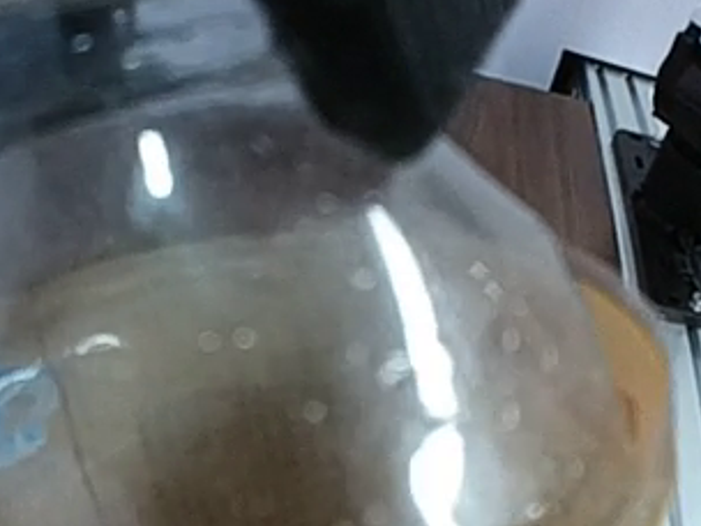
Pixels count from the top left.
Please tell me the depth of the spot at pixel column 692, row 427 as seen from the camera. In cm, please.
The depth is 40.0cm.
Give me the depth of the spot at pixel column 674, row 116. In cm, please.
Estimated at 45.3cm.
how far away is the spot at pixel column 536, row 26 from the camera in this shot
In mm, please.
678mm.
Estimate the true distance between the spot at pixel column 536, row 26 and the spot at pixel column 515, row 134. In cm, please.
About 16.2cm apart.
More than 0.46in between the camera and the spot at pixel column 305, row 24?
yep
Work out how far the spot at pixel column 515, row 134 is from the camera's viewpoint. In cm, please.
57.8cm, roughly.
